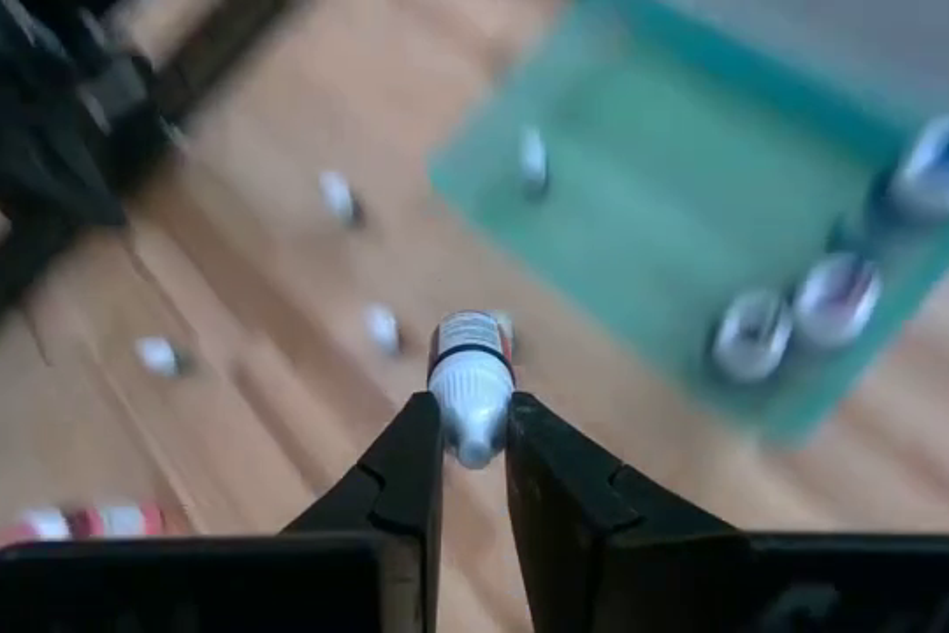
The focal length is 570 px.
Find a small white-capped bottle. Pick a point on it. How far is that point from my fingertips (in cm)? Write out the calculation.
Where the fingertips would meet: pixel (476, 415), depth ~ 10.9 cm
Small white-capped bottle: pixel (466, 373), depth ~ 10.7 cm
Forward = object depth - fingertip depth = 10.7 - 10.9 = -0.2 cm
Right of the fingertips ~ -0.2 cm
Down from the fingertips ~ -0.8 cm
Straight-line distance = sqrt(forward**2 + right**2 + down**2) = sqrt((-0.2)**2 + (-0.2)**2 + (-0.8)**2) = 0.8 cm
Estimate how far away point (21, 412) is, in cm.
50.6
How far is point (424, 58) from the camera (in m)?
0.46
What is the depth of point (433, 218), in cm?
42.1
